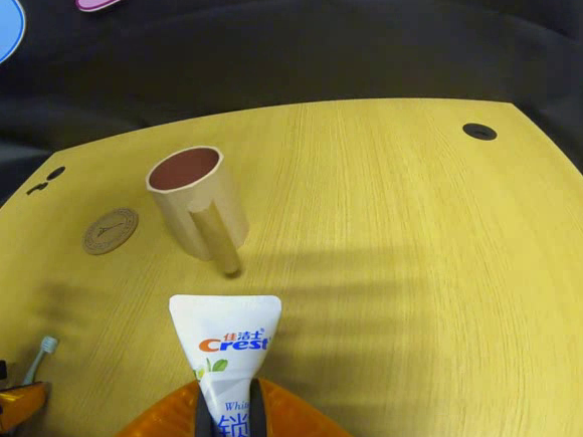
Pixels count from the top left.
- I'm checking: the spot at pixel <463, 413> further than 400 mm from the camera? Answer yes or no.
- No.
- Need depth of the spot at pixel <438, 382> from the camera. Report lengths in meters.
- 0.185 m.
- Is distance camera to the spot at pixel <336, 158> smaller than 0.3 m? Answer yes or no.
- No.
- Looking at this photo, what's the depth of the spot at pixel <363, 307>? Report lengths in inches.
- 9.7 in.
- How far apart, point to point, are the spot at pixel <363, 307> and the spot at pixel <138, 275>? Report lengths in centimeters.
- 23.1 cm.
